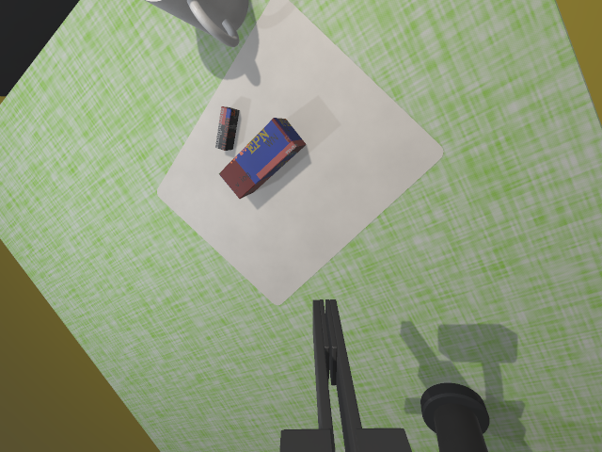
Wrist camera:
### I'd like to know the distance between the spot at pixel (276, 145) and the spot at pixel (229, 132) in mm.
Roughly 81 millimeters.

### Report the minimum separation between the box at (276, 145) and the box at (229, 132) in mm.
Roughly 21 millimeters.

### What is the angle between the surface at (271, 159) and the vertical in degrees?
Roughly 89 degrees.

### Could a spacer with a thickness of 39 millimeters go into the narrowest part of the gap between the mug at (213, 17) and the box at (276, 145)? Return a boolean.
True

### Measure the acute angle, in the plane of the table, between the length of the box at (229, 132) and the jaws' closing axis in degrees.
Roughly 74 degrees.

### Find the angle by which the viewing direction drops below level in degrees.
Roughly 66 degrees.

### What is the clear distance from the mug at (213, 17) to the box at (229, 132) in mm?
Roughly 69 millimeters.

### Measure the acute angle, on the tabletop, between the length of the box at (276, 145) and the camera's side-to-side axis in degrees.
Roughly 41 degrees.

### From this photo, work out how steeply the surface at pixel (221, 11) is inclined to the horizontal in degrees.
Roughly 90 degrees.

